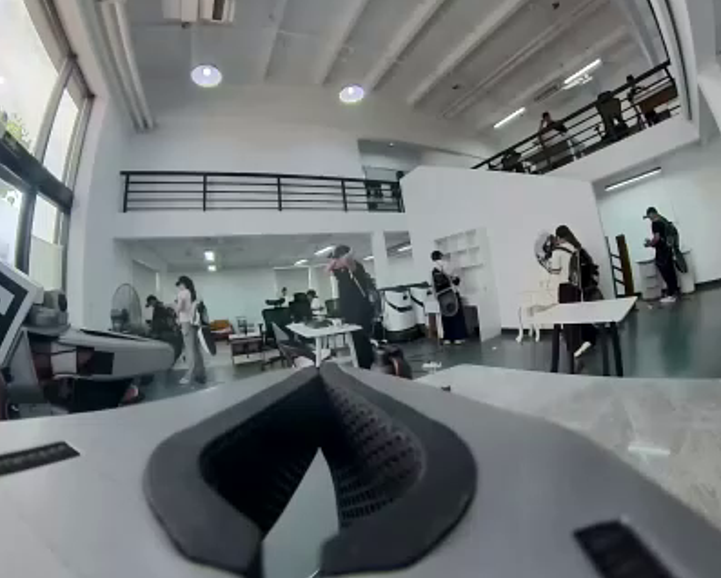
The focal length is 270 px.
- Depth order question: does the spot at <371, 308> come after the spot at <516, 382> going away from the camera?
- Yep.
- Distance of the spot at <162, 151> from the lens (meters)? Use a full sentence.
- The depth at the spot at <162, 151> is 3.86 m.
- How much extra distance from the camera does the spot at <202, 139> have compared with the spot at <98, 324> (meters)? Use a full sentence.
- Along the optical axis, the spot at <202, 139> is offset behind the spot at <98, 324> by 1.34 m.
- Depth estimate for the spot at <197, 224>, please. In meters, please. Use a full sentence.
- The spot at <197, 224> sits 4.16 m from the camera.
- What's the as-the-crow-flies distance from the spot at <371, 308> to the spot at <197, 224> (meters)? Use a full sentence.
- As the crow flies, the spot at <371, 308> to the spot at <197, 224> is 3.38 m.
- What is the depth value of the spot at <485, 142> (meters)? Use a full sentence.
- The spot at <485, 142> appears at a camera distance of 8.24 m.
